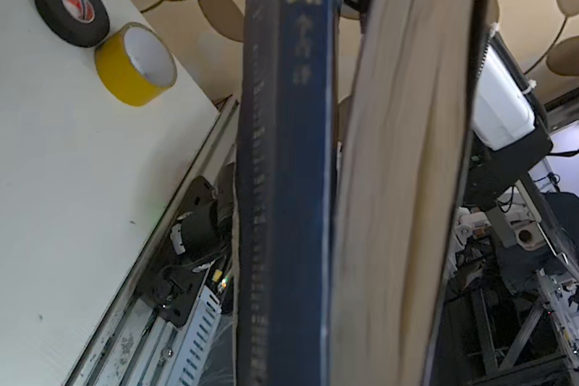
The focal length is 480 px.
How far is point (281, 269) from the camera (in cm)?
6.7
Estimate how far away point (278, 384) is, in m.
0.07
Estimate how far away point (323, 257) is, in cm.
6.8
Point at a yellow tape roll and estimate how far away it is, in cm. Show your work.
Pixel: (137, 68)
Opposite edges: (105, 87), (163, 44)
Apparent size = √((163 - 105)² + (87 - 44)²) = 72 px
True size ≈ 9.0 cm
Depth = focal length × true size / apparent size = 480 × 9.0 / 72 = 60.0 cm
